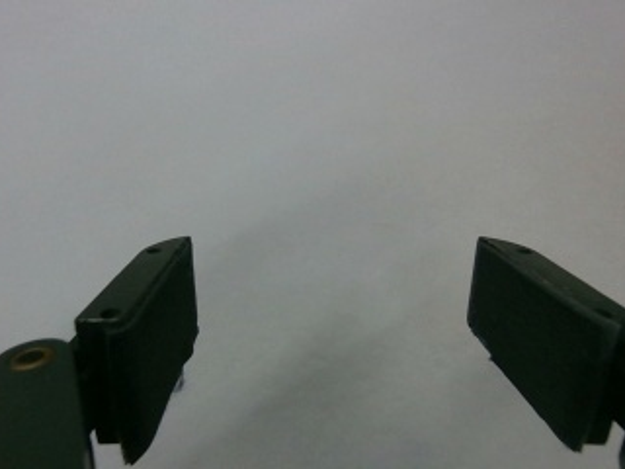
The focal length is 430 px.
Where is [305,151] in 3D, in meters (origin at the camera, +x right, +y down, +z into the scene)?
(-0.003, -0.037, 0.187)

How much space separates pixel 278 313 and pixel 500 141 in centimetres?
11.9

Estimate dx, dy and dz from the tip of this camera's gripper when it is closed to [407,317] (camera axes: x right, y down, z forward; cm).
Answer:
(2.5, 2.0, 2.8)

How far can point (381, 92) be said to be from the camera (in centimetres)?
20.4

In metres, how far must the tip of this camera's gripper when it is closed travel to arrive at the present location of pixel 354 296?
0.037

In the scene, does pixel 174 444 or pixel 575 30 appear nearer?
pixel 174 444

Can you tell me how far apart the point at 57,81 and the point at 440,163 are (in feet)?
0.694

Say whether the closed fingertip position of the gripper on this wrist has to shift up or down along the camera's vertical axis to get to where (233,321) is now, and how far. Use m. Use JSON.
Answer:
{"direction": "down", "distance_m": 0.022}

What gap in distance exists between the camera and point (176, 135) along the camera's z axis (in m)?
0.199

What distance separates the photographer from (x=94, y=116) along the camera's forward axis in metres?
0.213

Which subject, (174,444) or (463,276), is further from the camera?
(463,276)

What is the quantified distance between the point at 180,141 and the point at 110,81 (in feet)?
0.233

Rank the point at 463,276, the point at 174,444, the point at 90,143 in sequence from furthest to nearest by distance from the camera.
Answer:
the point at 90,143
the point at 463,276
the point at 174,444

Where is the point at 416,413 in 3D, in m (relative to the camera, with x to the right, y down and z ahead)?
(0.031, 0.053, 0.125)

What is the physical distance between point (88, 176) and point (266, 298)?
10.7 cm

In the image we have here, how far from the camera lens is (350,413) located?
127 millimetres

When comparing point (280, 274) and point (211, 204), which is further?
point (211, 204)

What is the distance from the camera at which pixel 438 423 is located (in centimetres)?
12.3

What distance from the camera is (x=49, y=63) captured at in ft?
0.797

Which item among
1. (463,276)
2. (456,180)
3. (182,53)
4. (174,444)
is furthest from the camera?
(182,53)

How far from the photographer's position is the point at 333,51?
225 millimetres

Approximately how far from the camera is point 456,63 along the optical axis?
21.1 cm

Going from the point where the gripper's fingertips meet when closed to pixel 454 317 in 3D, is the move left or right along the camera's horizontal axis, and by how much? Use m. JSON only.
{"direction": "right", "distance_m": 0.041}

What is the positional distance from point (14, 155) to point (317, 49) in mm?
162

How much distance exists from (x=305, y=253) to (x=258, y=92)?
0.320 ft

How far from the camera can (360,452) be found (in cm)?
12.1

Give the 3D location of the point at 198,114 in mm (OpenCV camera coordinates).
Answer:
(-56, -59, 207)
